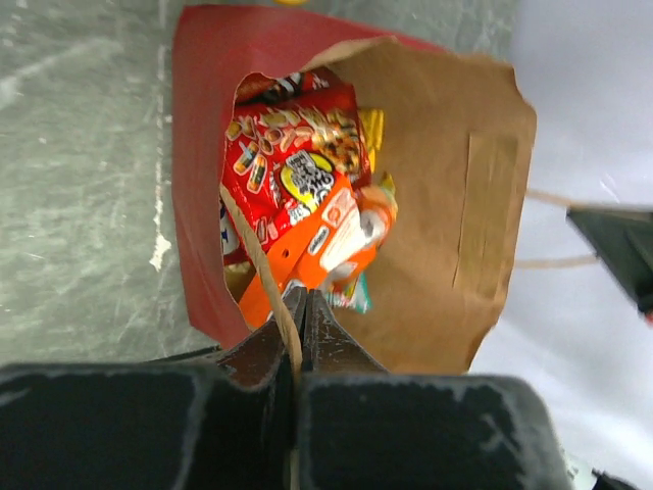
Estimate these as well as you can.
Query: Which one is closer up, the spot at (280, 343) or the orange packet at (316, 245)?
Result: The spot at (280, 343).
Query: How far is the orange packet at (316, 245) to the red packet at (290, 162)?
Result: 6.1 centimeters.
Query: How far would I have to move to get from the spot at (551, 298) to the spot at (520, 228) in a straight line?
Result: 14.1 centimeters.
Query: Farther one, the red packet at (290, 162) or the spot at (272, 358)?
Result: The red packet at (290, 162).
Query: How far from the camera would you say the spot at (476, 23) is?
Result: 63.1 centimeters.
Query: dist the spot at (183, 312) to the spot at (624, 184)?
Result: 68.4 centimeters.
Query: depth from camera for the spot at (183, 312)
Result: 43.9 centimeters.
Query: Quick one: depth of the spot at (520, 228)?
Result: 76.1 centimeters.
